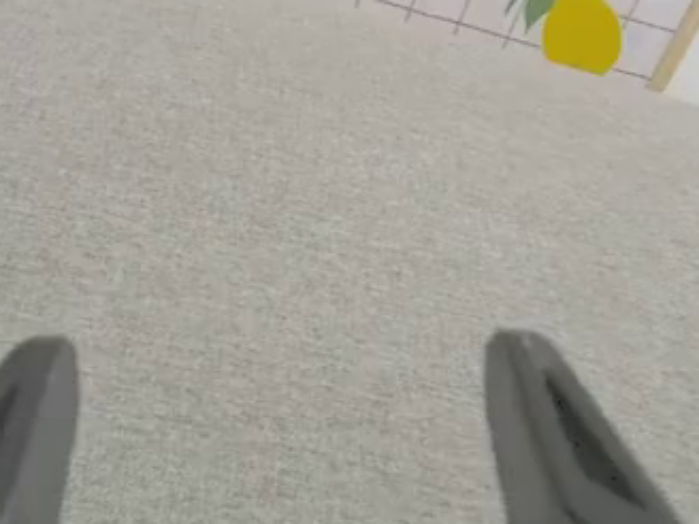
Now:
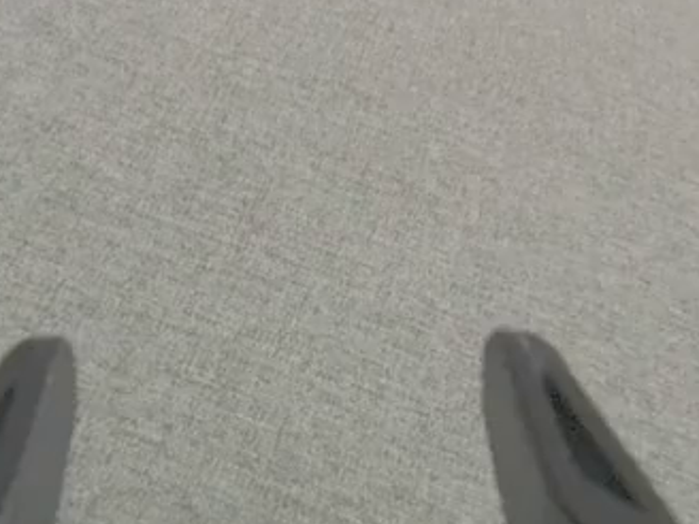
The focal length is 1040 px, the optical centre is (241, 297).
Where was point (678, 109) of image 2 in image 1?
[326, 158]
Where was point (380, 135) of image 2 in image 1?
[31, 221]
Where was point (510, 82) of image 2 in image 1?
[162, 154]
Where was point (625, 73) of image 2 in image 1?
[275, 131]
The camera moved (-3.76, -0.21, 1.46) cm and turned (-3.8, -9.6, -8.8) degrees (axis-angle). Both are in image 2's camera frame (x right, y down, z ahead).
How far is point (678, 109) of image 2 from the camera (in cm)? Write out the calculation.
In image 1: (326, 158)
Lens distortion: small
Without the rotation = (326, 158) rotated by (3.8, 9.6, 8.8) degrees = (534, 111)
Disparity in x = 534 - 678 = -144 px
Pixels from centre = 534 - 241 = 293 px
Depth = (focal length · move right - pixels from centre · move ahead) / disparity = (1040 · (-3.76) - 293 · 1.46) / (-144) = (-3910.4 - 427.78) / (-144) = -4338.18 / (-144) = 30.1 cm
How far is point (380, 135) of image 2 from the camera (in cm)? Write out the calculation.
In image 1: (31, 221)
Lens distortion: small
Without the rotation = (31, 221) rotated by (3.8, 9.6, 8.8) degrees = (226, 136)
Disparity in x = 226 - 380 = -154 px
Pixels from centre = 226 - 241 = -15 px
Depth = (focal length · move right - pixels from centre · move ahead) / disparity = (1040 · (-3.76) - (-15) · 1.46) / (-154) = (-3910.4 - (-21.9)) / (-154) = -3888.5 / (-154) = 25.2 cm
